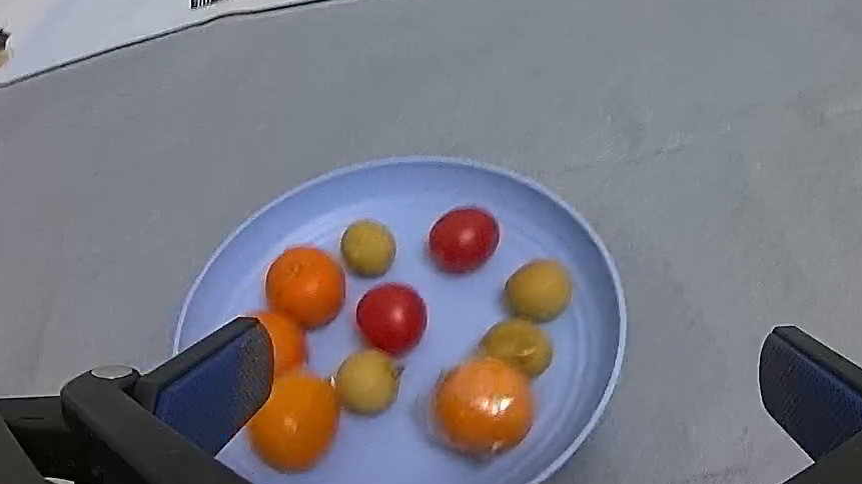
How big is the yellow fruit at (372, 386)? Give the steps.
Physical size ≈ 2.6 cm
Edges: (345, 360), (390, 404)
Size in the image = √((390 − 345)² + (404 − 360)²) = 63 px
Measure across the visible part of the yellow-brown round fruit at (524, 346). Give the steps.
Physical size ≈ 2.9 cm
Edges: (489, 330), (552, 359)
Size in the image = √((552 − 489)² + (359 − 330)²) = 69 px
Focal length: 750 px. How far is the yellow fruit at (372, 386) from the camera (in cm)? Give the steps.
Distance from the camera = focal length × physical size / size in the image = 750 × 2.6 / 63 = 31.0 cm
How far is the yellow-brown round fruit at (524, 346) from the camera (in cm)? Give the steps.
Distance from the camera = focal length × physical size / size in the image = 750 × 2.9 / 69 = 31.5 cm
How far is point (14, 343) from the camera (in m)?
0.332
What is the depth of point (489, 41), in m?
0.497
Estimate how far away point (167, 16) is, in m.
0.552
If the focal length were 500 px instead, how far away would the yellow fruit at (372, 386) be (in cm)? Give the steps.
Distance from the camera = focal length × physical size / size in the image = 500 × 2.6 / 63 = 20.6 cm
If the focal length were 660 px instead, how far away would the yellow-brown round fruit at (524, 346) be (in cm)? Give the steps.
Distance from the camera = focal length × physical size / size in the image = 660 × 2.9 / 69 = 27.7 cm
